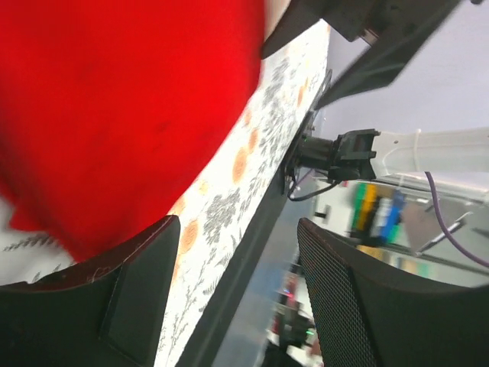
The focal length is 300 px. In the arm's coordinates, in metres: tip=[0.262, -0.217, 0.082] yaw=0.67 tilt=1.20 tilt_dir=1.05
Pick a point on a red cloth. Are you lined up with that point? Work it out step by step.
Red cloth: at (124, 93)
Spot straight below the gripper: (137, 196)
Error right in the image ~ 0.003 m
Error up in the image ~ 0.057 m
Image right, in the arm's axes = (cos(yaw), sin(yaw)) = (cos(0.67), sin(0.67)) = (0.784, 0.621)
Image up, in the arm's axes = (-sin(yaw), cos(yaw)) = (-0.621, 0.784)
Move = error right * image right + error up * image up = 0.003 * (0.784, 0.621) + 0.057 * (-0.621, 0.784) = (-0.033, 0.047) m
Target = tip + move = (0.262, -0.217) + (-0.033, 0.047) = (0.229, -0.170) m
Distance to move = sqrt((-0.033)**2 + 0.047**2) = 0.057 m
Lined up (within 0.02 m)? 0.057 >= 0.02, so no
